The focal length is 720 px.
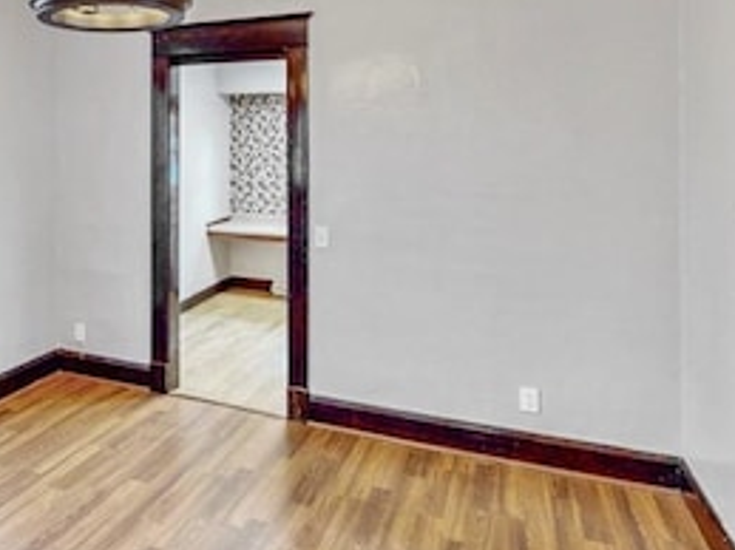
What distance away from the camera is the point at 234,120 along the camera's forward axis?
786cm

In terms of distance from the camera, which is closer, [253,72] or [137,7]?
[137,7]

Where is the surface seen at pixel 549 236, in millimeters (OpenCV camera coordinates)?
(813, -206, 3816)

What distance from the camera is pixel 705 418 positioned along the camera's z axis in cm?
342

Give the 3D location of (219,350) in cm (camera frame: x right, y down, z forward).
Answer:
(-119, 59, 559)

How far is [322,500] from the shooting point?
10.9 ft

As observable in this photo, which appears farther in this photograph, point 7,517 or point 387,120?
point 387,120

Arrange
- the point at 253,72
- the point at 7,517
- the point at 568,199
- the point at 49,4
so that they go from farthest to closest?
the point at 253,72, the point at 568,199, the point at 7,517, the point at 49,4

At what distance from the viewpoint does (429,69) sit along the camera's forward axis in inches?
151

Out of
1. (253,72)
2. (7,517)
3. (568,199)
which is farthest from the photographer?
(253,72)

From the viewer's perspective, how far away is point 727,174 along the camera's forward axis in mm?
3014

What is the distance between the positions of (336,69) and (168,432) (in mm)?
2207

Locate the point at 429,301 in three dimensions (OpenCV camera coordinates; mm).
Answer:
(274, 126, 4001)

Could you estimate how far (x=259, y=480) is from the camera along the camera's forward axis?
344cm

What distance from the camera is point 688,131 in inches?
139

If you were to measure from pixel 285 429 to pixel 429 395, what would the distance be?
0.80 metres

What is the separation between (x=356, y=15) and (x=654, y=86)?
4.73 ft

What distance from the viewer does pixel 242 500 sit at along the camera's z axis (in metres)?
3.23

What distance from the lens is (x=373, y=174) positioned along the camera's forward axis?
3.98m

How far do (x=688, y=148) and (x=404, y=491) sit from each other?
1954mm

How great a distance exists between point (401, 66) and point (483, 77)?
1.36 ft

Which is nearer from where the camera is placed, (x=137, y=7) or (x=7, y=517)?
(x=137, y=7)

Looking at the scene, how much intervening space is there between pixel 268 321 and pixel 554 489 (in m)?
3.38
